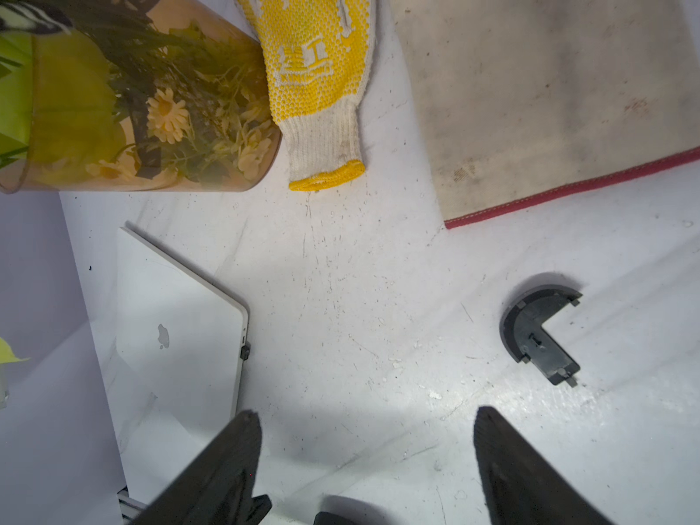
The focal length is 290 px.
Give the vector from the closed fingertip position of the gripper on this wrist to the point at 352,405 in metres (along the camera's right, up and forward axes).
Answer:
(-0.002, -0.075, 0.179)

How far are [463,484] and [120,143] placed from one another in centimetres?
33.0

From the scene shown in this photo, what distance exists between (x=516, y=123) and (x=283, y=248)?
0.22 m

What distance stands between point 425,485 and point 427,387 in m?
0.08

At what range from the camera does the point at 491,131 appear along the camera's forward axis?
0.18 m

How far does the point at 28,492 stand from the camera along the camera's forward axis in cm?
55.2

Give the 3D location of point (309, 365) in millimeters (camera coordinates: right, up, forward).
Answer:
(-39, -96, 299)

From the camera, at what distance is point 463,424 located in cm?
22.0

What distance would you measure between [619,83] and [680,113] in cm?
2.9

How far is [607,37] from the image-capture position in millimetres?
137

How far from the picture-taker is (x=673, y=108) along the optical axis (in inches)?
5.08

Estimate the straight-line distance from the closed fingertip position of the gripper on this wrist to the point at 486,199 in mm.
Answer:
149

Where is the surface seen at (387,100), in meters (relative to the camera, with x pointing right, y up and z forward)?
(0.029, 0.115, 0.221)

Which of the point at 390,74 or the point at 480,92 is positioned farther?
the point at 390,74

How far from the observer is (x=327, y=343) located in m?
0.28

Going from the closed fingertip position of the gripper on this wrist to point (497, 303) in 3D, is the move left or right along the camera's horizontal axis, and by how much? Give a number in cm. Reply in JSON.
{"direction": "right", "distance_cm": 9.6}

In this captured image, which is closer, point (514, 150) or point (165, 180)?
point (514, 150)

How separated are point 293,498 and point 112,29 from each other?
412 mm

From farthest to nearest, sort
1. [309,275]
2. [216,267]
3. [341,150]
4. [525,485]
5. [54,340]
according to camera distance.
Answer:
1. [54,340]
2. [216,267]
3. [309,275]
4. [341,150]
5. [525,485]

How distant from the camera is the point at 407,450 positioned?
249 millimetres

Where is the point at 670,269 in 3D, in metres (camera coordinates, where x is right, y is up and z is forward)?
(0.169, -0.004, 0.147)

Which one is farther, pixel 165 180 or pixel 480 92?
pixel 165 180

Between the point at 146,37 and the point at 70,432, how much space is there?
2.409 feet

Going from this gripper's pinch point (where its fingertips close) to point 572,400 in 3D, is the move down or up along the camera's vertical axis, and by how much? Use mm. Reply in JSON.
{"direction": "down", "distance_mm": 32}

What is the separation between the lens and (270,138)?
0.28 metres

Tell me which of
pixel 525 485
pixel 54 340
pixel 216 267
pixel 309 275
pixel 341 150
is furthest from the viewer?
pixel 54 340

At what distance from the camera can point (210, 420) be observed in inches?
15.64
